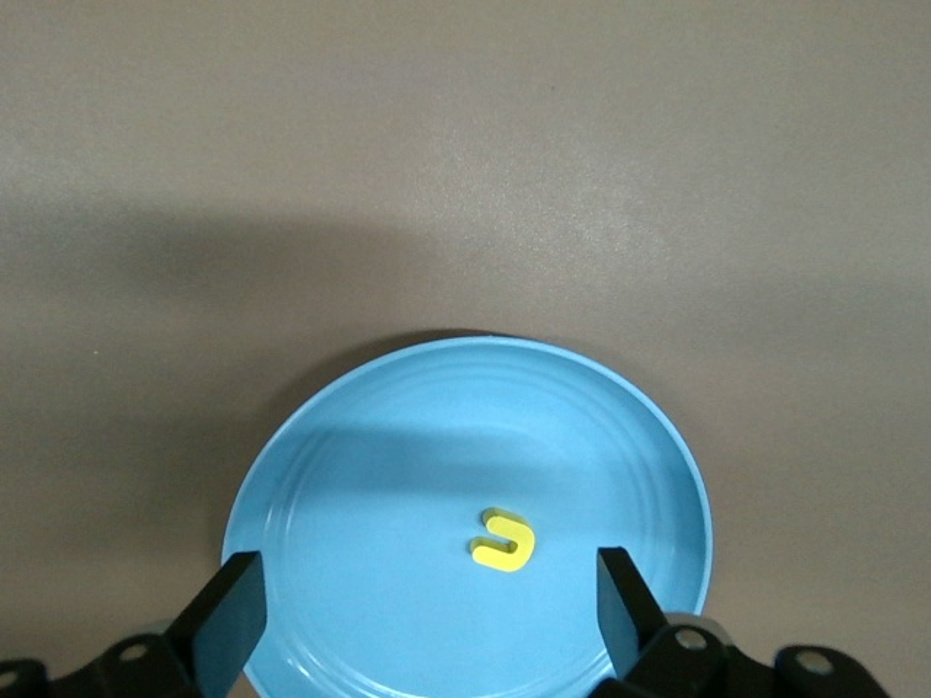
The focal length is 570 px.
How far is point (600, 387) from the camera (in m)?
0.223
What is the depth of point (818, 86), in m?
0.226
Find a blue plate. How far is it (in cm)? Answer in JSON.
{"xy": [364, 500], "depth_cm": 23.4}
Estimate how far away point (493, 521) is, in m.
0.234
